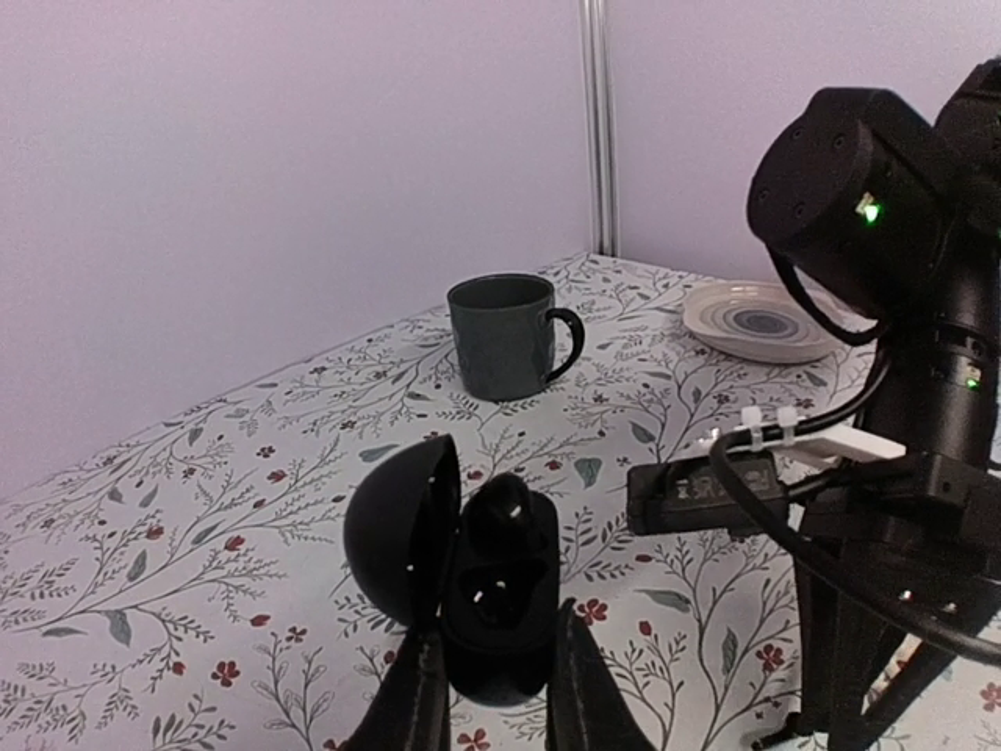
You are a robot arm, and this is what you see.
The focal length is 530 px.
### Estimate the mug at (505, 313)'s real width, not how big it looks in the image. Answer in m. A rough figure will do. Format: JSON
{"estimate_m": 0.11}

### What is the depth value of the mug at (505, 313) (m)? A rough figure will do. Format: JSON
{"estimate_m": 0.41}

